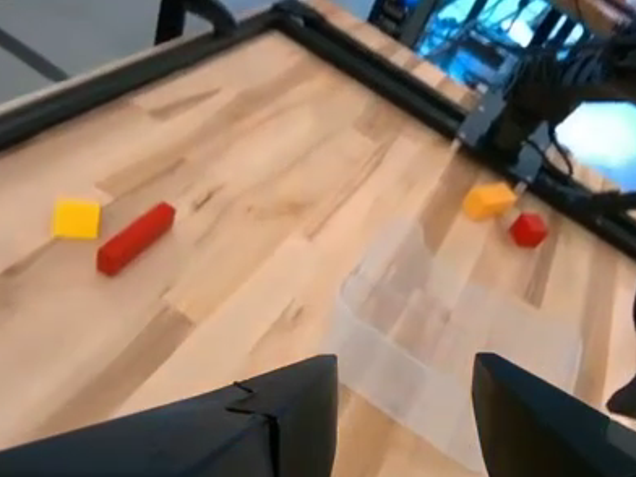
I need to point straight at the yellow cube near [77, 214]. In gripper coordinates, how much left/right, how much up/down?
23.2cm to the left, 3.1cm down
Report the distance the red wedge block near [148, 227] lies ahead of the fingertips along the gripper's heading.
31.4cm
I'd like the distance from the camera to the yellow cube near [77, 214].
41.2cm
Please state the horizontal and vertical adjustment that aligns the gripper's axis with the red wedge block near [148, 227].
17.8cm to the left, 4.3cm down
